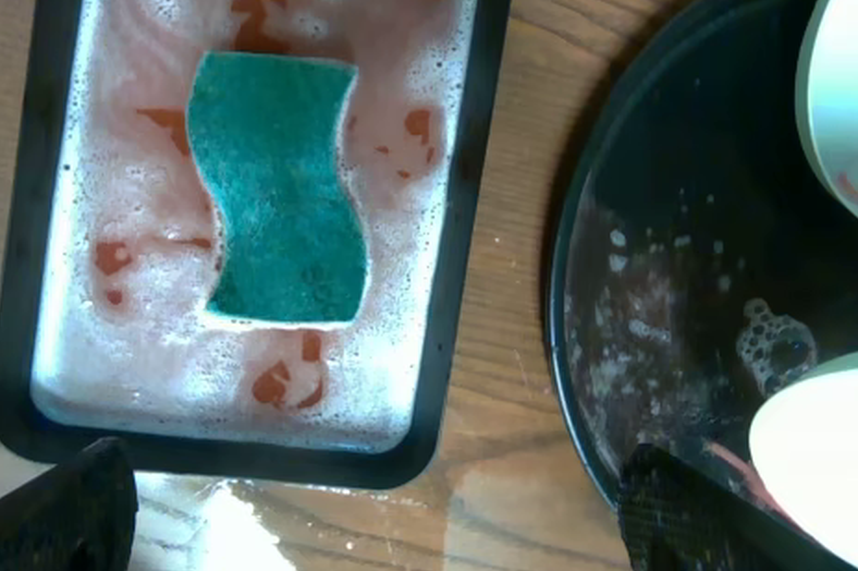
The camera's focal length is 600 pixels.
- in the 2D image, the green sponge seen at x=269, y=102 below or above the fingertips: Above
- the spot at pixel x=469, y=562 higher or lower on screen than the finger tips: Lower
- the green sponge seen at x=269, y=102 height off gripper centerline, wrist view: 2 cm up
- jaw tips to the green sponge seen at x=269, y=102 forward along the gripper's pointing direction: 20 cm
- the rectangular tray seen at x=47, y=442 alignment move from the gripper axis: 14 cm to the left, 11 cm down
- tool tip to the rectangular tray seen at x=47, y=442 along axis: 12 cm
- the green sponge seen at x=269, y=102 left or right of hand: Left
